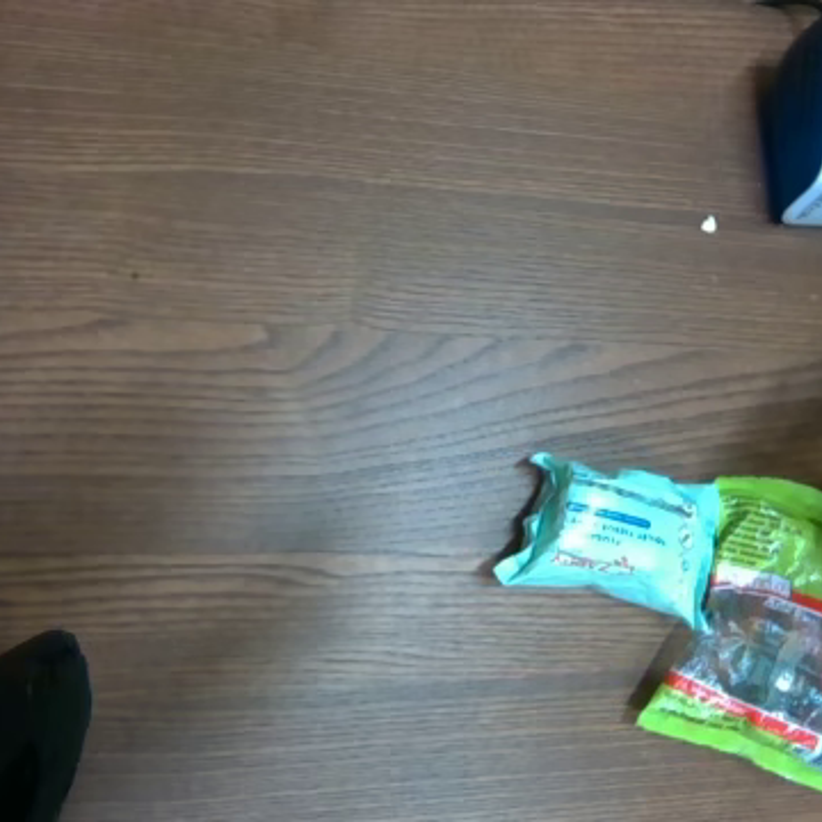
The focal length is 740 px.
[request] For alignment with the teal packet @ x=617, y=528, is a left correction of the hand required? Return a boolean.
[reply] false
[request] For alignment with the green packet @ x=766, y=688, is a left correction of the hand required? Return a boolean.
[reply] false
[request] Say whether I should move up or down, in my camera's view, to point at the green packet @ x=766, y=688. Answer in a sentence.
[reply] As shown by the wrist cam, the gripper reaches the green packet @ x=766, y=688 in aim by moving down.
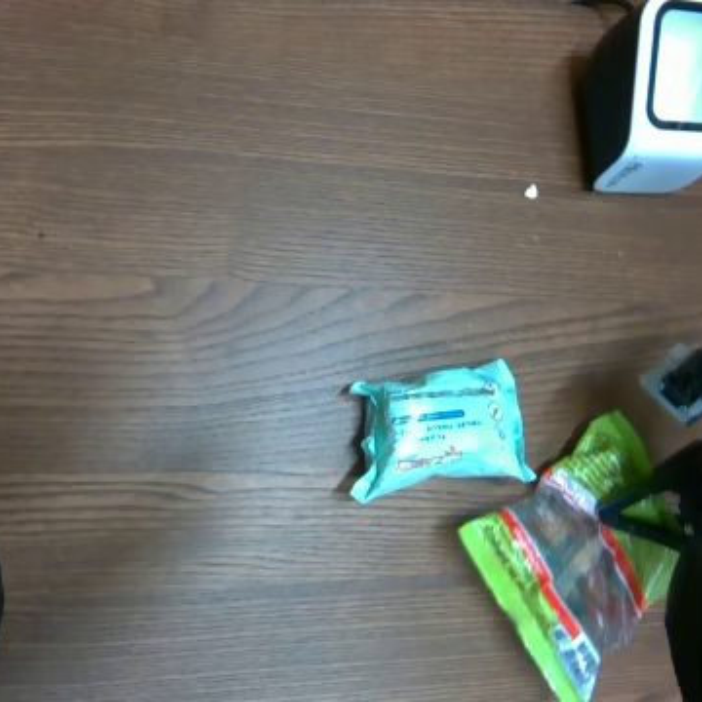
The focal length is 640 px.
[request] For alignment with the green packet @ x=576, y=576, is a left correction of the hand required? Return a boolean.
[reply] false
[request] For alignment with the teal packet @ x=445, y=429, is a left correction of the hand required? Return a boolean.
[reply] false
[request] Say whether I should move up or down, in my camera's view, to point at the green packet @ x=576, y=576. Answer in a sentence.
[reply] As shown by the wrist cam, the gripper reaches the green packet @ x=576, y=576 in aim by moving down.
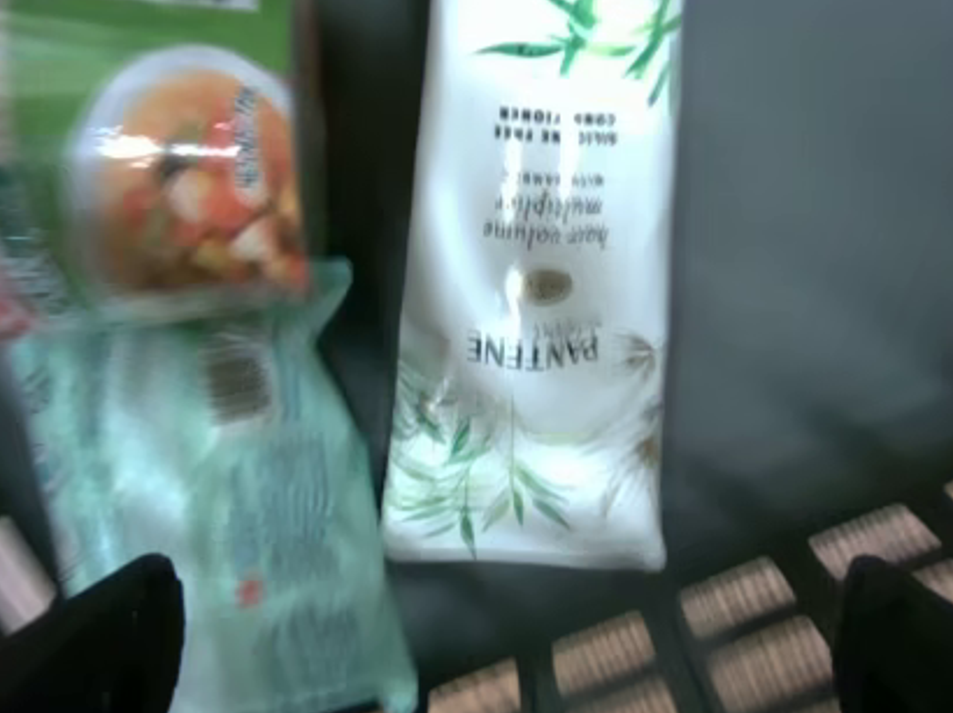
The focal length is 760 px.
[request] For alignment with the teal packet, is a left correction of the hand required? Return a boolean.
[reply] true
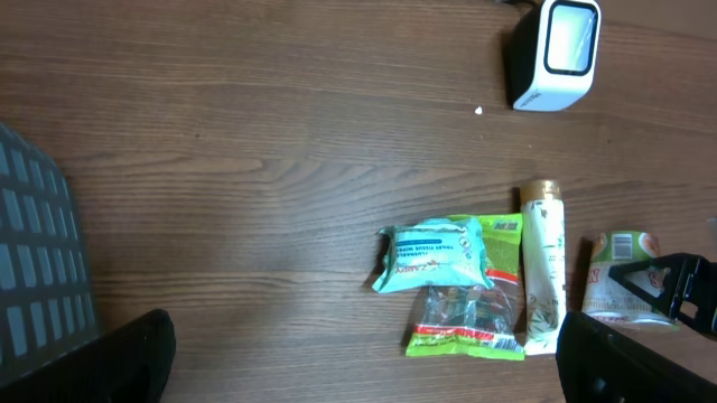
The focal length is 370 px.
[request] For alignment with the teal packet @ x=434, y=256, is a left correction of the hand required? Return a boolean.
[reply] false
